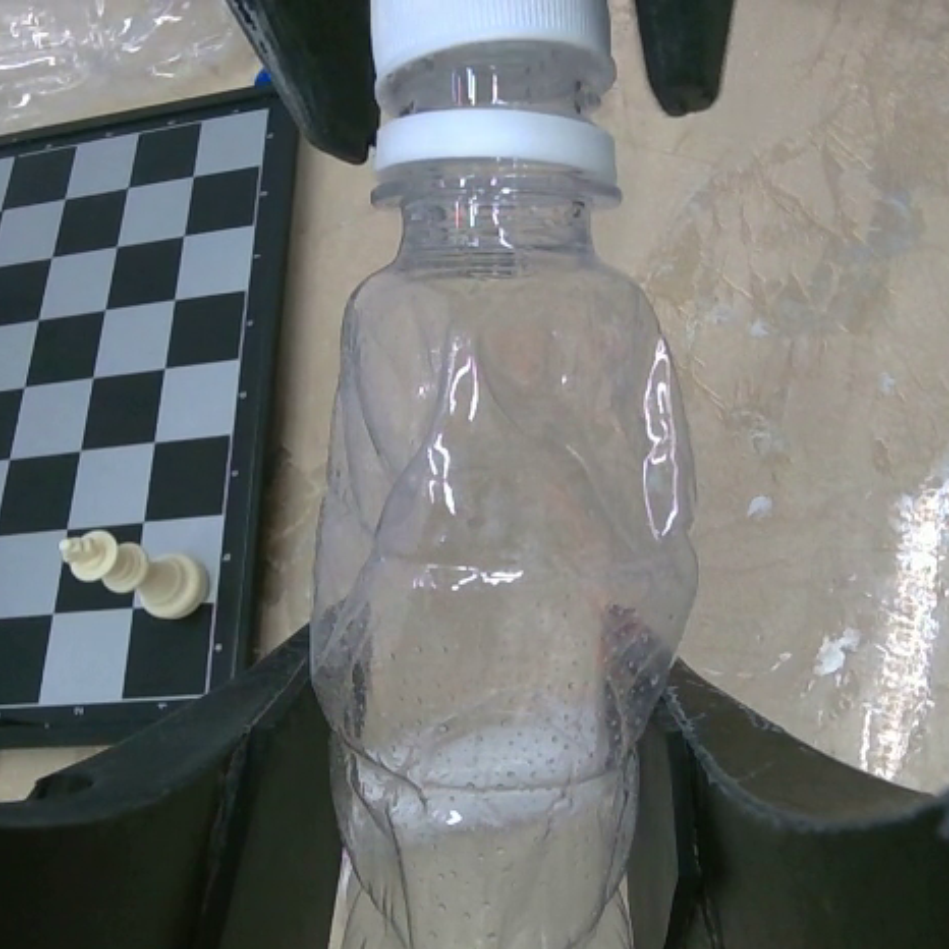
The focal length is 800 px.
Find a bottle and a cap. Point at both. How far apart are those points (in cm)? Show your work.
Bottle: pixel (508, 561), depth: about 8.6 cm
Cap: pixel (408, 39), depth: about 8.9 cm
Offset across the image: about 6.0 cm
Depth offset = 8.9 - 8.6 = 0.3 cm
Total distance = sqrt(offset across the image^2 + depth offset^2) = sqrt(6.0^2 + 0.3^2) = 6.0 cm
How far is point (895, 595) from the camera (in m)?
0.278
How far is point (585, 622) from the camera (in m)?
0.088
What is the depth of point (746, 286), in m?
0.331
